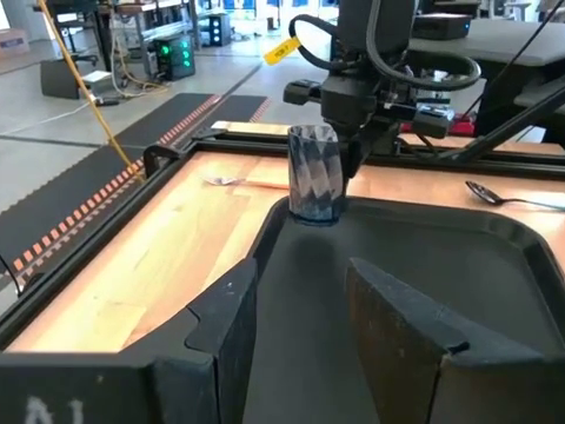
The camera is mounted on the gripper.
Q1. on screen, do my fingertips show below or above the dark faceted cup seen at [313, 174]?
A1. Below.

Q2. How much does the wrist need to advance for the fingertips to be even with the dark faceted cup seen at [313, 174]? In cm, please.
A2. 35.1 cm.

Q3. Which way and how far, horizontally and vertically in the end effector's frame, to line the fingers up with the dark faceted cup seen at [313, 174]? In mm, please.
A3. 46 mm right, 55 mm down.

